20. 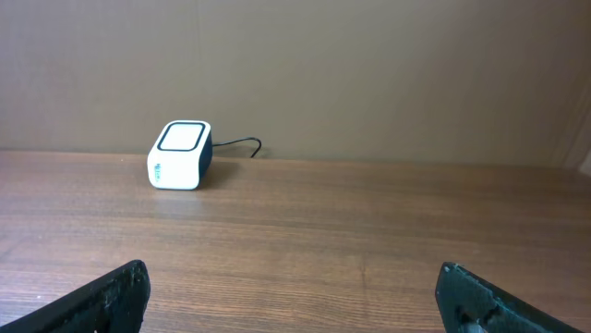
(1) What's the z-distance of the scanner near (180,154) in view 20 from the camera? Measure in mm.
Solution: approximately 500 millimetres
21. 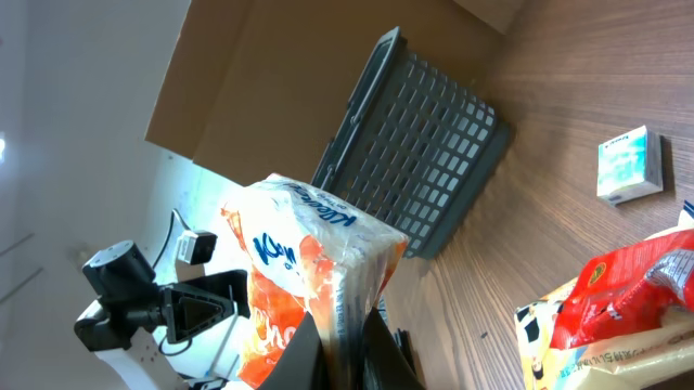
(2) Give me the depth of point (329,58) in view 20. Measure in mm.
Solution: approximately 556 millimetres
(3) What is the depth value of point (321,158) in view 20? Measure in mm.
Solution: approximately 641 millimetres
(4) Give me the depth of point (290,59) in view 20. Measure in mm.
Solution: approximately 562 millimetres
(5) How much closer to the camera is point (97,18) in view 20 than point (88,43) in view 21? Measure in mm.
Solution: 1703 millimetres
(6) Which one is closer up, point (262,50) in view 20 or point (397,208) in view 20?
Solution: point (397,208) in view 20
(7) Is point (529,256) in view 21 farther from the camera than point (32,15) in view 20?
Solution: no
